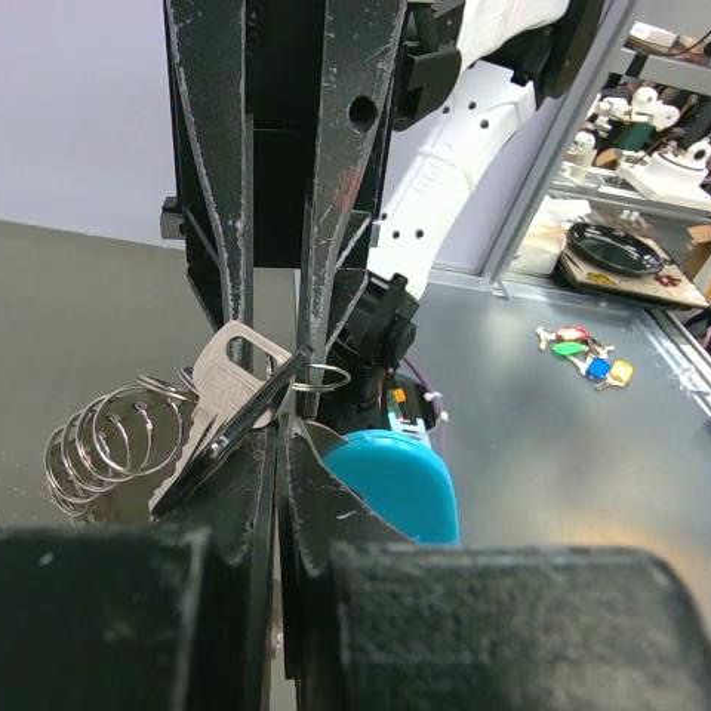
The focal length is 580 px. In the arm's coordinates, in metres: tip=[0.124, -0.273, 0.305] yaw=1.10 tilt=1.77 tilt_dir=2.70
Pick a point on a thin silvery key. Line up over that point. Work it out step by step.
Thin silvery key: pixel (224, 384)
Spot straight below the gripper: (276, 430)
Error right in the image ~ -0.015 m
Error up in the image ~ 0.005 m
Image right, in the arm's axes = (cos(yaw), sin(yaw)) = (cos(1.10), sin(1.10)) = (0.454, 0.891)
Image up, in the arm's axes = (-sin(yaw), cos(yaw)) = (-0.891, 0.454)
Move = error right * image right + error up * image up = -0.015 * (0.454, 0.891) + 0.005 * (-0.891, 0.454) = (-0.011, -0.011) m
Goal = tip + move = (0.124, -0.273) + (-0.011, -0.011) = (0.113, -0.284) m
Distance to move = sqrt((-0.011)**2 + (-0.011)**2) = 0.016 m
Already lined up (within 0.02 m)? 0.016 < 0.02, so yes
